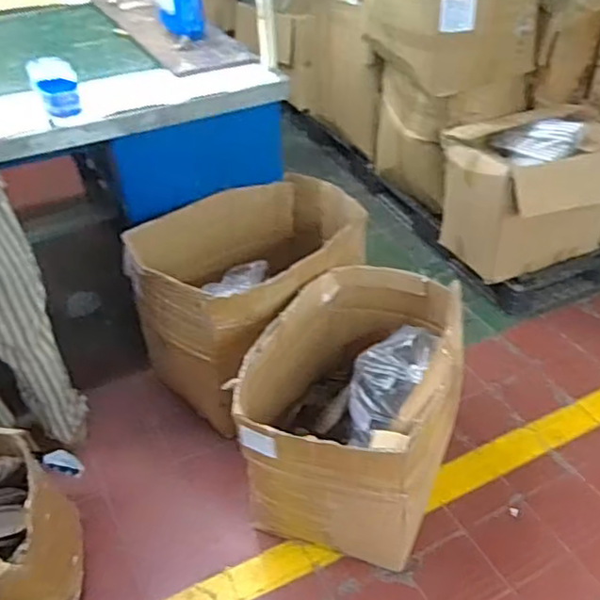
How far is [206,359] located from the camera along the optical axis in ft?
5.989

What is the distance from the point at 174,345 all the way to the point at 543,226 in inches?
53.40

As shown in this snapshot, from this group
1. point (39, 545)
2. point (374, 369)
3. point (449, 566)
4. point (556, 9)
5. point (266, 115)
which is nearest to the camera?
point (39, 545)

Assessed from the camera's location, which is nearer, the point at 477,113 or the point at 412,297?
the point at 412,297

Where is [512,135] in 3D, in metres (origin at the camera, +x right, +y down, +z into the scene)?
(0.735, -0.544, 2.232)

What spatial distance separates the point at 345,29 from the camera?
9.177 feet

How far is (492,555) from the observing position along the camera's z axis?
1528 millimetres

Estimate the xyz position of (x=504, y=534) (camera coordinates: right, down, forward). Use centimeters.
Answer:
(55.1, 63.1, 157.8)

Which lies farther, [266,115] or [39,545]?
[266,115]

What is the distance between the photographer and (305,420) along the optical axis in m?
1.834

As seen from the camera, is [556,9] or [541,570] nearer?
[541,570]

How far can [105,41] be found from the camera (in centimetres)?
220.7

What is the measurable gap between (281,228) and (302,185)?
0.163 metres

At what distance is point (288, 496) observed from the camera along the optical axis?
1532 millimetres

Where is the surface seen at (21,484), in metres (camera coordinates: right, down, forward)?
(-0.660, 0.448, 1.513)

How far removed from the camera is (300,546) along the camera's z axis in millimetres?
1624

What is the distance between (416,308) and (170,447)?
82.8cm

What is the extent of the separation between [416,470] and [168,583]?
2.452 feet

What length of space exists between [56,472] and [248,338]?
611mm

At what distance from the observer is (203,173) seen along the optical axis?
208.5 cm

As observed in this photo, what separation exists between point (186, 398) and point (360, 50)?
164.9cm

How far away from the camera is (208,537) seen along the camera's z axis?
166.1 centimetres

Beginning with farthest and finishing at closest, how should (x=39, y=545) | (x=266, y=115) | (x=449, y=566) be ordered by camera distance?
1. (x=266, y=115)
2. (x=449, y=566)
3. (x=39, y=545)
